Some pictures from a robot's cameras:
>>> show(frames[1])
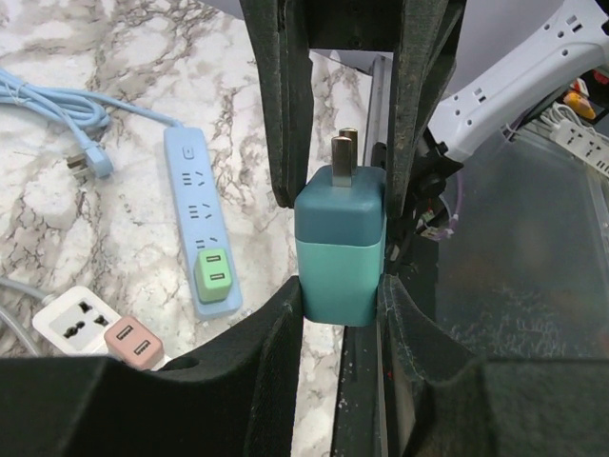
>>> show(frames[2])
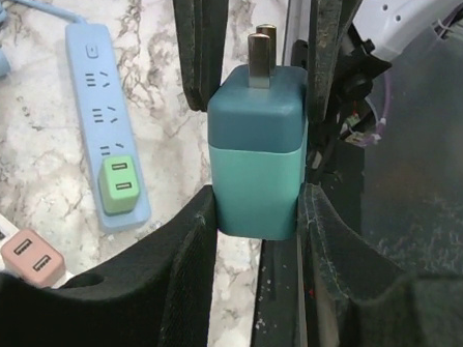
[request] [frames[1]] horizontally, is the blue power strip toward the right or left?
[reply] left
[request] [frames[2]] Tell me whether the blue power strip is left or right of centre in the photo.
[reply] left
